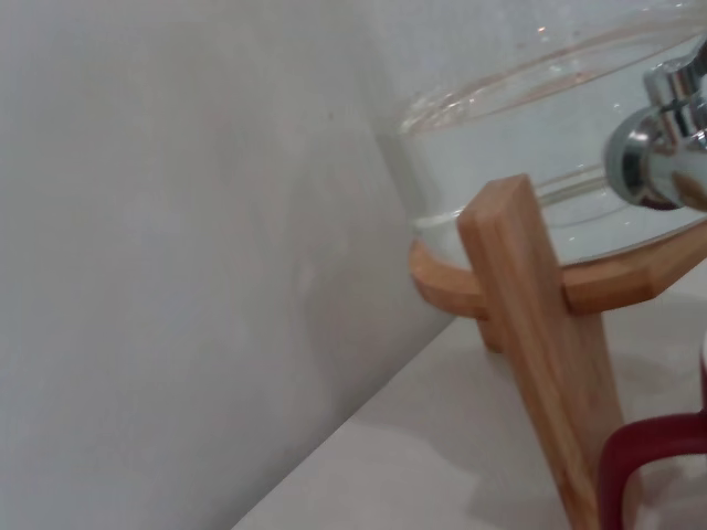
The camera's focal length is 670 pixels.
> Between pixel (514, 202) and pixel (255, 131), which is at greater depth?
pixel (255, 131)
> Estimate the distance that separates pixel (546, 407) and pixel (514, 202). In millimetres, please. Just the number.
68
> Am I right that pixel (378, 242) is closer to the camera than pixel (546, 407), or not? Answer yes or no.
No
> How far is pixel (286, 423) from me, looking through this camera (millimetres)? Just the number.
380
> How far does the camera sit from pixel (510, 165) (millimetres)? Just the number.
232
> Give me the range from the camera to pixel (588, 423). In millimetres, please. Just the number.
230
